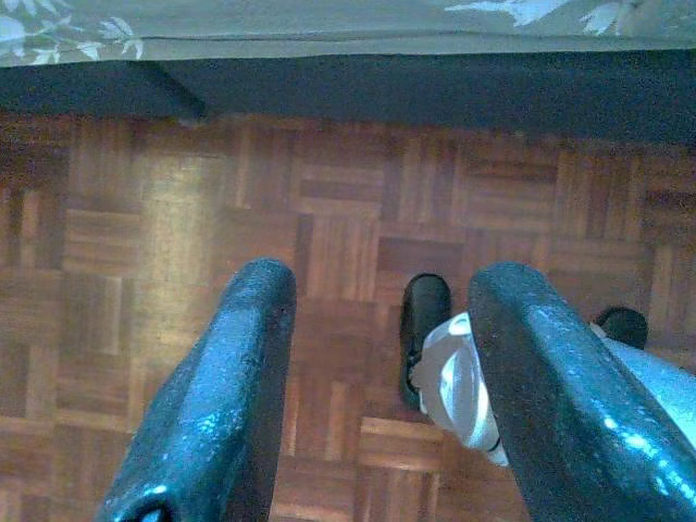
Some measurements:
From this vantage point, how far off is the surface at (56, 271) in meters? No need to be exact. Number only.
0.73
From this vantage point, how far off is the surface at (625, 266) in meters? No need to be exact. Number only.
0.66
From this vantage point, how far off is the surface at (452, 36) in meters? No need to be exact. Number only.
0.36
From this vantage point, how far off is the surface at (620, 140) in meters? No need to be exact. Number only.
0.66
